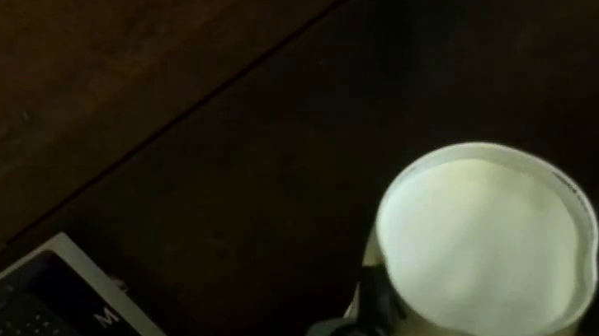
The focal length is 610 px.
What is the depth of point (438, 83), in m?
0.41
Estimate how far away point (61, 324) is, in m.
0.44
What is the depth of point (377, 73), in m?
0.41
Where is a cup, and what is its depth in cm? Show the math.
Location: (483, 242)
Edge pixels: (375, 229), (578, 325)
Apparent size = sqrt((578 - 375)^2 + (325 - 229)^2) = 225 px
Real size: about 5.5 cm
Distance = focal length * real size / apparent size = 610 * 5.5 / 225 = 14.9 cm
